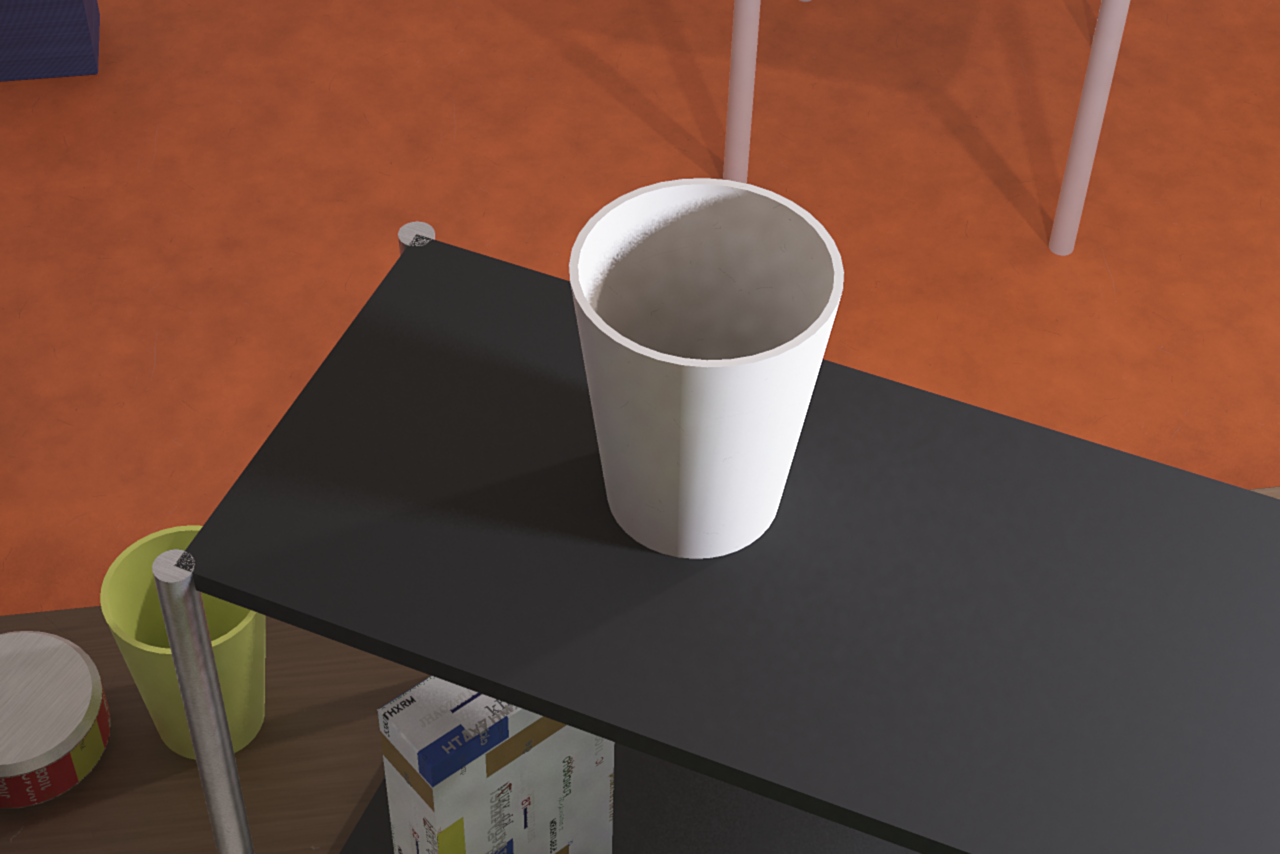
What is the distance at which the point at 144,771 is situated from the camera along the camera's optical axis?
1.05 m

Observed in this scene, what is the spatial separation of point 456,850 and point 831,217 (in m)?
1.67

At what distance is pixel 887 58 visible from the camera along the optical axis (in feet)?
8.79

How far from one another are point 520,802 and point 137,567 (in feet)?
0.78

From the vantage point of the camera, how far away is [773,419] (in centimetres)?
69.9

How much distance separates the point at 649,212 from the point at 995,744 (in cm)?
20.9

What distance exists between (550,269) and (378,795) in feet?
4.68

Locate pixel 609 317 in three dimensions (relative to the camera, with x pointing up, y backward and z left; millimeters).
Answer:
(37, -736, 10)

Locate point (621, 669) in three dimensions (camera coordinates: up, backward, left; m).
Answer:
(-0.081, -0.721, 0.006)

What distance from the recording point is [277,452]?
0.78 m

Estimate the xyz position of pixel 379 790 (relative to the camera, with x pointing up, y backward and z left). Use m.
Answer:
(-0.173, -1.029, 0.124)

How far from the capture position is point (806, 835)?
1.02 meters

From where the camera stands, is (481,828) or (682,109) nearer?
(481,828)

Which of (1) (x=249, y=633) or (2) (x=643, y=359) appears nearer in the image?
(2) (x=643, y=359)

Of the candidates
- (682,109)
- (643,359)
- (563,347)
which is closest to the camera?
(643,359)

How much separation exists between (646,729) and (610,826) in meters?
0.28

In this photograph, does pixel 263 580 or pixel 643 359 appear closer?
pixel 643 359

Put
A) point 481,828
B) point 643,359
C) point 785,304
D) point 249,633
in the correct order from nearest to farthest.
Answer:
point 643,359
point 785,304
point 481,828
point 249,633

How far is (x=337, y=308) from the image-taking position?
2.36m

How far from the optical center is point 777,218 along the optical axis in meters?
0.72

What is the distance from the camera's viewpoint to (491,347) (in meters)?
0.82

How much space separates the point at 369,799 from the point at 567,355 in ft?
1.04

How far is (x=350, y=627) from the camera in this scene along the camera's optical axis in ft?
2.40
